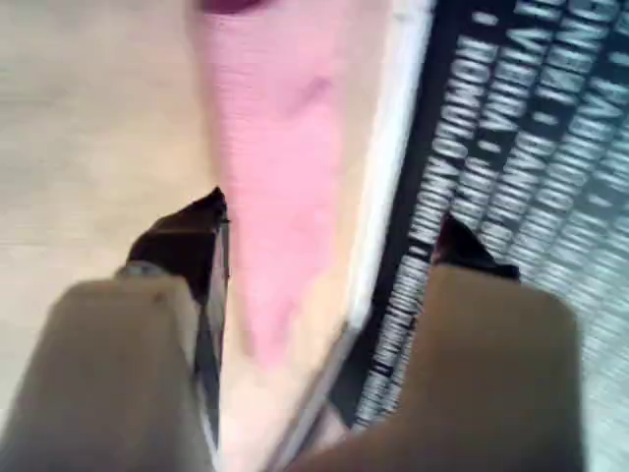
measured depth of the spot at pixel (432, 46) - 0.535 metres
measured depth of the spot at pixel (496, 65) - 0.515 metres
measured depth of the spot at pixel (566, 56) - 0.476 metres
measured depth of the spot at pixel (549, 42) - 0.474 metres
